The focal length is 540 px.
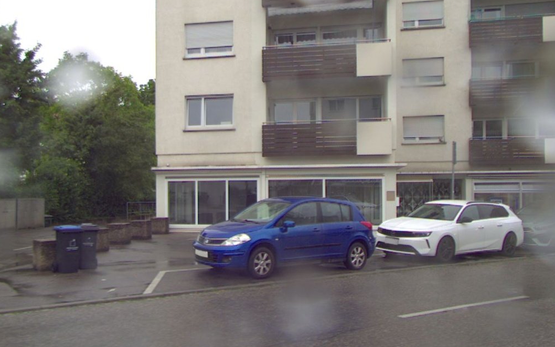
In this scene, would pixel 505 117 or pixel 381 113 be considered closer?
pixel 381 113

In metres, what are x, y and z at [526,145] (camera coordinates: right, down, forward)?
(11.65, -1.27, 27.47)

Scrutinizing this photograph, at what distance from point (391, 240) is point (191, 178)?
45.1 feet

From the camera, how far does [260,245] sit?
417 inches

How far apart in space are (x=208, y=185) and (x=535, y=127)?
1716 centimetres

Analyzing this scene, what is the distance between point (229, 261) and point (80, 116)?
77.5ft

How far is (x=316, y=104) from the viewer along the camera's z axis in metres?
22.4

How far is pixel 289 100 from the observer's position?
22415 millimetres

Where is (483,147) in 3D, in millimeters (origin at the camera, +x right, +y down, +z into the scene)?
(9764, -1204, 27624)

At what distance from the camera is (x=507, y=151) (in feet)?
90.6

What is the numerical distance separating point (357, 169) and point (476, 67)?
12.9 metres

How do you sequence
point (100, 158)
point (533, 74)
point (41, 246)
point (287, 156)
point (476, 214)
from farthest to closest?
point (100, 158) → point (533, 74) → point (287, 156) → point (476, 214) → point (41, 246)

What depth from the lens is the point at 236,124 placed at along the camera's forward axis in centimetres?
2103

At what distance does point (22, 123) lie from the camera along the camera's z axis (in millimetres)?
21739

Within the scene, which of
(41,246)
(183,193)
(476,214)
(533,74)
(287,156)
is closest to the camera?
(41,246)

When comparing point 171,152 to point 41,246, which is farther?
point 171,152

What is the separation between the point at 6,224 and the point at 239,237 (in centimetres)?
1391

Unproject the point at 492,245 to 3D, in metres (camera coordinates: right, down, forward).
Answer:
(5.72, 1.86, 15.40)

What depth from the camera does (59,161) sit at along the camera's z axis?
88.4 feet

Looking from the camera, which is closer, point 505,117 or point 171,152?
point 171,152

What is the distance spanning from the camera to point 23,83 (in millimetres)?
21760

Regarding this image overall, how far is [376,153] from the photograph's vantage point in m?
20.6

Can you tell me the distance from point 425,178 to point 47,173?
18.9 metres
